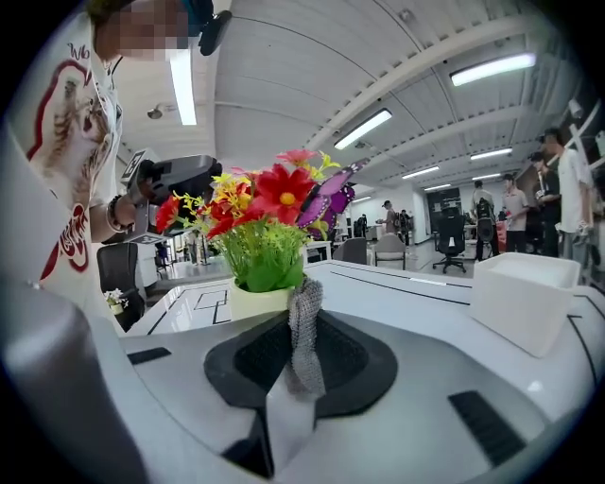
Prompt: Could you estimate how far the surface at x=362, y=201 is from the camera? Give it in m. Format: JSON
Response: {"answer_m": 4.95}

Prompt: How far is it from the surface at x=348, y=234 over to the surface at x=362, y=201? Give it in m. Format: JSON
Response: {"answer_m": 1.74}

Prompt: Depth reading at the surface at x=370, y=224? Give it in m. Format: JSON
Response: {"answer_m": 5.02}

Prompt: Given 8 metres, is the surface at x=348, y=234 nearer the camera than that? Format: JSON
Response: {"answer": true}

